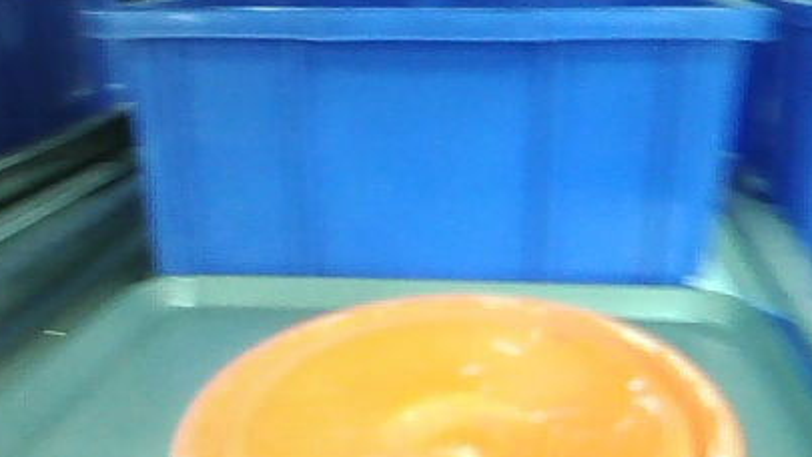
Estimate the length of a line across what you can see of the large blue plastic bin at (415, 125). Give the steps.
Physical size ≈ 32.6 cm
Endpoints: (137, 122), (733, 130)
Size in pixels = √((733 - 137)² + (130 - 122)²) = 596 px
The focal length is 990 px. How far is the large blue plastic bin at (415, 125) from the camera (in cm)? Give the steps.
Depth = focal length × physical size / size in pixels = 990 × 32.6 / 596 = 54.2 cm
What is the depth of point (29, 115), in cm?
94.7
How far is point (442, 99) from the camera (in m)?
0.54
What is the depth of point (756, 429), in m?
0.44
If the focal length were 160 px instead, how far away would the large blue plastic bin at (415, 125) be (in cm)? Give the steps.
Depth = focal length × physical size / size in pixels = 160 × 32.6 / 596 = 8.8 cm
